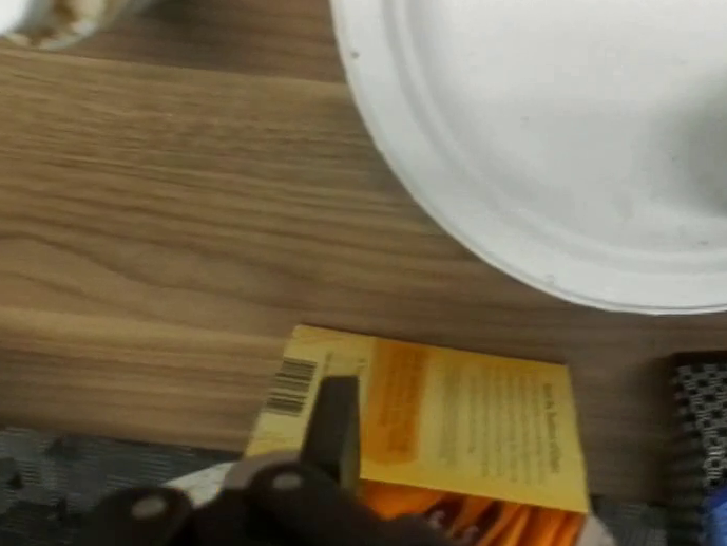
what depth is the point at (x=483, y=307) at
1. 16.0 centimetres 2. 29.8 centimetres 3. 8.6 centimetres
2
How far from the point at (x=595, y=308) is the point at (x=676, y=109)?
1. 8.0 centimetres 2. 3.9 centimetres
1
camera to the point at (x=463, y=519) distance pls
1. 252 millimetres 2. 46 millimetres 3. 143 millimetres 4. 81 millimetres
1
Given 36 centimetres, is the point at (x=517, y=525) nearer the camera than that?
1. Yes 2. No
1
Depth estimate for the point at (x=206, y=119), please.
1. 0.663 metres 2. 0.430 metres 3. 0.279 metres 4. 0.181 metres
3
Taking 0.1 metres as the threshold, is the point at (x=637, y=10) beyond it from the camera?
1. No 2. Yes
2
